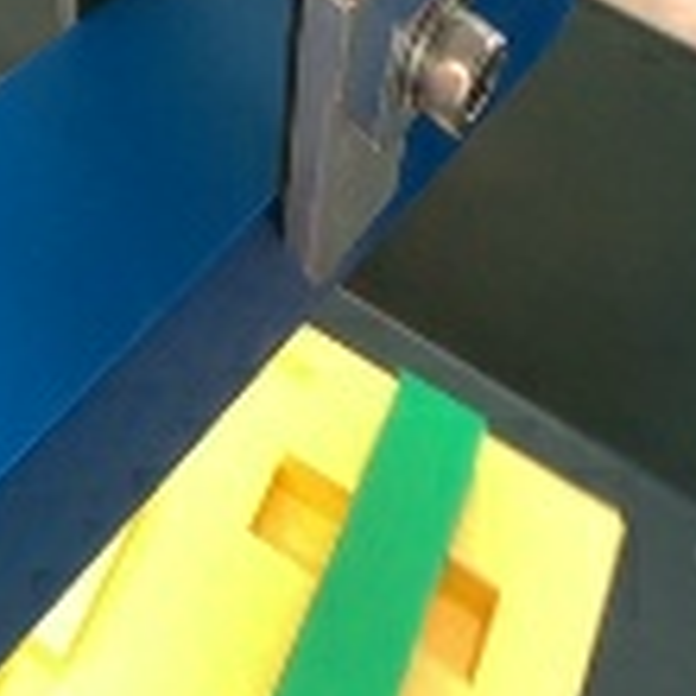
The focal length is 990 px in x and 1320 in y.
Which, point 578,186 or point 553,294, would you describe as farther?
point 553,294

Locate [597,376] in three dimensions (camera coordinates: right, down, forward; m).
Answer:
(0.113, 0.009, 0.483)

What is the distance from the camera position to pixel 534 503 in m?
0.420

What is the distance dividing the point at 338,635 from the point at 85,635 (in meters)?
0.098

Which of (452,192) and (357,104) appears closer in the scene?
(357,104)

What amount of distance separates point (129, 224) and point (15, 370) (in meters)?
0.024

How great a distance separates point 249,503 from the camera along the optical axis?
401 millimetres

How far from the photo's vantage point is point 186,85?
5.89 inches

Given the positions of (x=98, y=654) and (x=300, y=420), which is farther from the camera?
(x=300, y=420)

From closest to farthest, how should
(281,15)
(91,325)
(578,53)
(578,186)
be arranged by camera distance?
(91,325) < (281,15) < (578,53) < (578,186)

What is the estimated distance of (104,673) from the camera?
0.364m

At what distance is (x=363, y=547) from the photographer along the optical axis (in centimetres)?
36.8

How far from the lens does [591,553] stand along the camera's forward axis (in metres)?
0.414

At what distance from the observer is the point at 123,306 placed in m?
0.127

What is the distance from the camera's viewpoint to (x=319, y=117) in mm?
126

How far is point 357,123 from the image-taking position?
130mm

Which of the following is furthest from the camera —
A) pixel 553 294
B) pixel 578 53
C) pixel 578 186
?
pixel 553 294

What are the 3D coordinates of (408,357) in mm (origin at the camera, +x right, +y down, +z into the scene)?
(28, 3, 505)

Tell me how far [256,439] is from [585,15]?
0.592 ft

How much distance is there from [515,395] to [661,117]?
133 mm

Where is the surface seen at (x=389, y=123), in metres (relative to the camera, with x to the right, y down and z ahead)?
(0.005, -0.022, 0.132)
